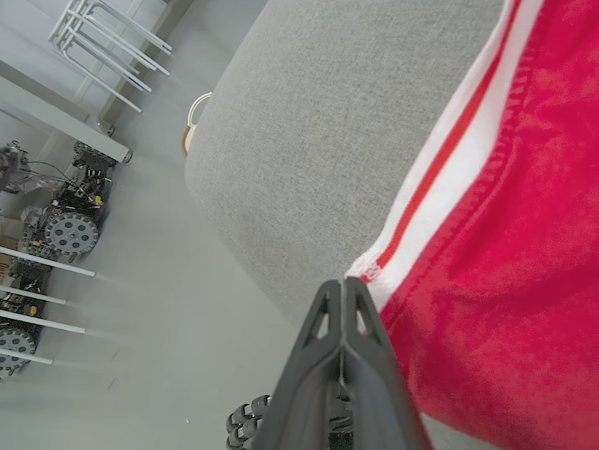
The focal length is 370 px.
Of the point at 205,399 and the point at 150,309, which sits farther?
the point at 150,309

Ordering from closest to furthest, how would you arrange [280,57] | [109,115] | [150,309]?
1. [280,57]
2. [150,309]
3. [109,115]

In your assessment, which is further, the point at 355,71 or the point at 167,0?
the point at 167,0

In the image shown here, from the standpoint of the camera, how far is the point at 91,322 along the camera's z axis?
1.87m

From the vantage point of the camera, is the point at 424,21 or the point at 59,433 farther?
the point at 59,433

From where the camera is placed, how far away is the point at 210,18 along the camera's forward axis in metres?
2.19

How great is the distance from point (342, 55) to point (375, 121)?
0.08 meters

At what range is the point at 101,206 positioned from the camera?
2254mm

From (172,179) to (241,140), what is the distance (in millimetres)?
1576

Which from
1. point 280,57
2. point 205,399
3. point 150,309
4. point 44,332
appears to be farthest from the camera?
point 44,332

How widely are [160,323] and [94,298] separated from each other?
0.71m

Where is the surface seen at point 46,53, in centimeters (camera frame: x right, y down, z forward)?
(-161.7, -110.1, 245.6)

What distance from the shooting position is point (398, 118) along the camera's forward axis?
0.19m

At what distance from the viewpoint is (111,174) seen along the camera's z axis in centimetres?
240.5

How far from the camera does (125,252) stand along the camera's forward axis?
1.89 metres

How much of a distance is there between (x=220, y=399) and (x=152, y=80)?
2.22 m

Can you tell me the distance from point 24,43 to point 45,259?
1.39 metres

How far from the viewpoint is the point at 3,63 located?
7.719 ft

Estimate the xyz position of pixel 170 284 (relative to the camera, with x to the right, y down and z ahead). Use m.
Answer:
(-0.499, 0.234, 1.494)

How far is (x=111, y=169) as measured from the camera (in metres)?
2.40

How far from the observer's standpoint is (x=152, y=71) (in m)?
2.52

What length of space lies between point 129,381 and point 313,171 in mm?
1526

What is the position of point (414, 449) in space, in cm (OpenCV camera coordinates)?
(1.8, 3.4, 5.4)
